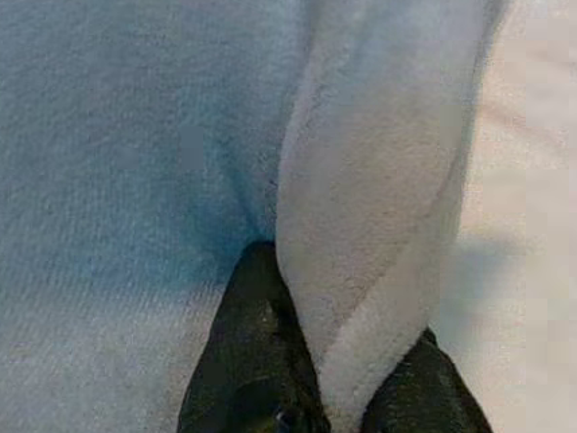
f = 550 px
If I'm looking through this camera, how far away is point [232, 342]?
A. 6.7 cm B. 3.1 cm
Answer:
A
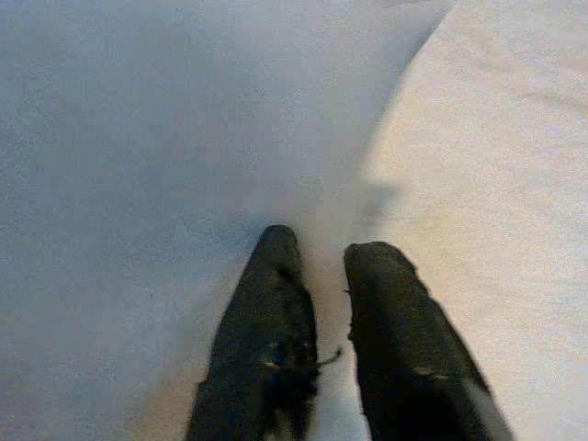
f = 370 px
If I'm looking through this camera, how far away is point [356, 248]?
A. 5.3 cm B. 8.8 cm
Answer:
B
